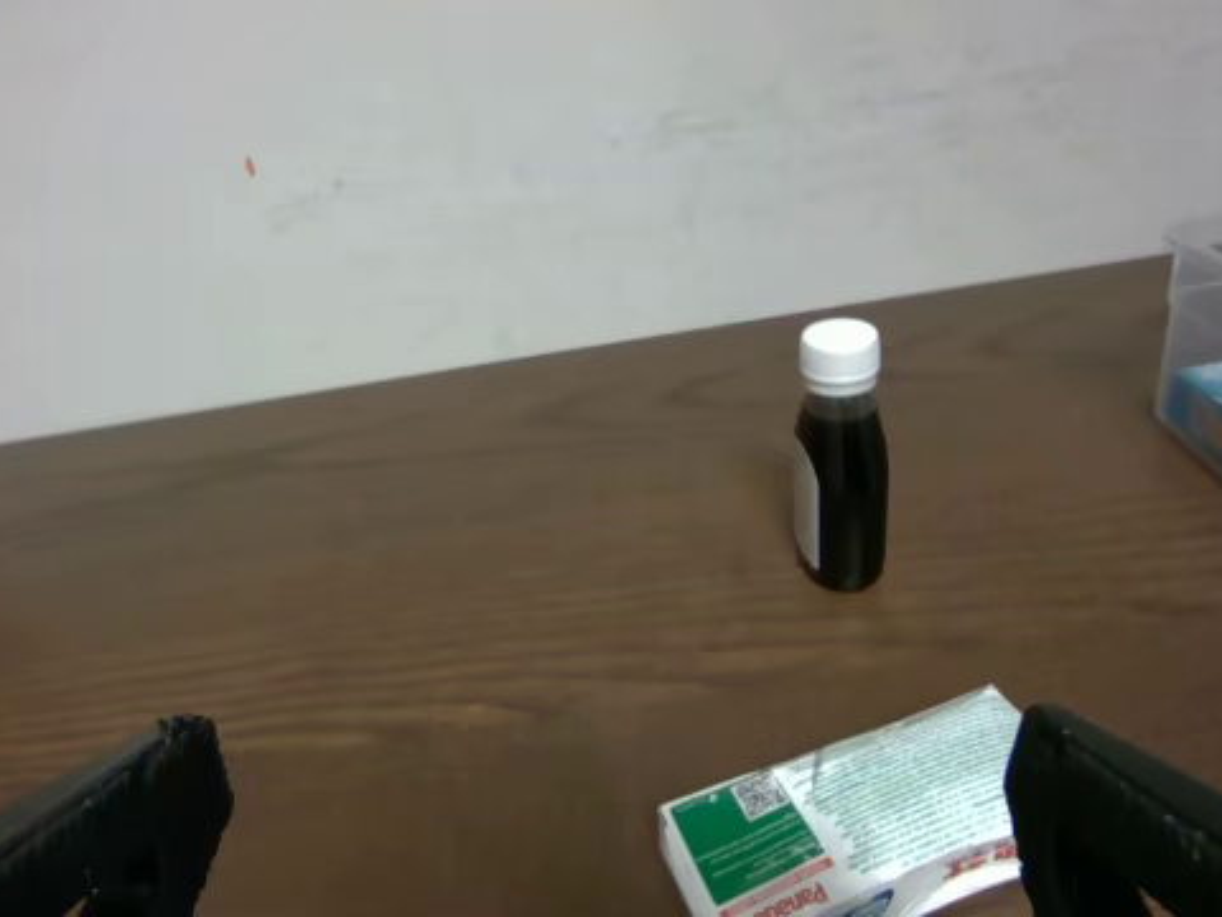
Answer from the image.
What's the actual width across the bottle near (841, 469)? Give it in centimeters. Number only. 3.5
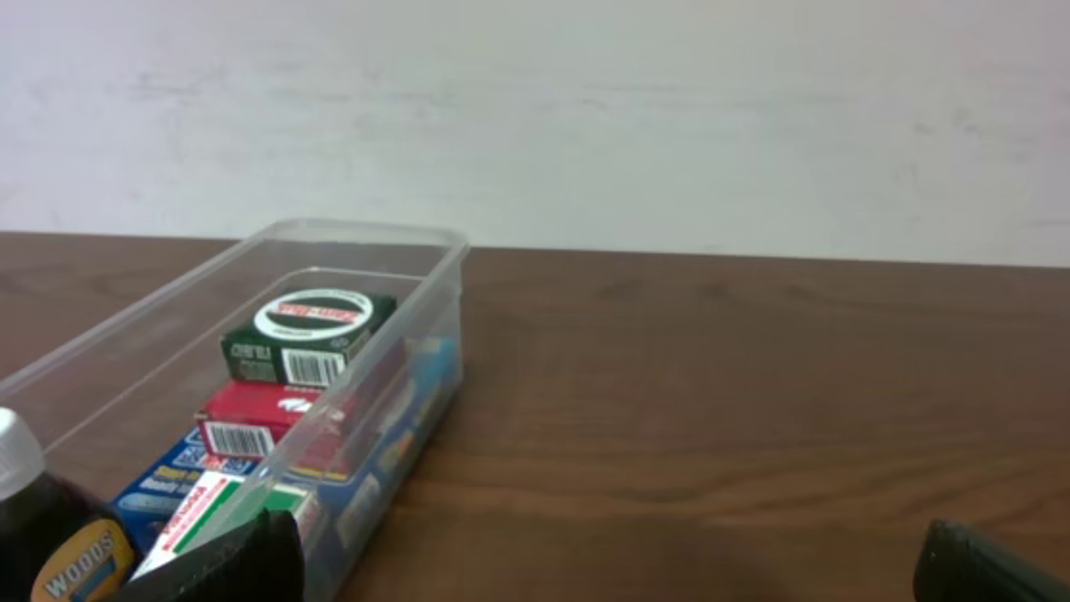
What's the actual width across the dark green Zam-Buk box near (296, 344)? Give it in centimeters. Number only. 6.6
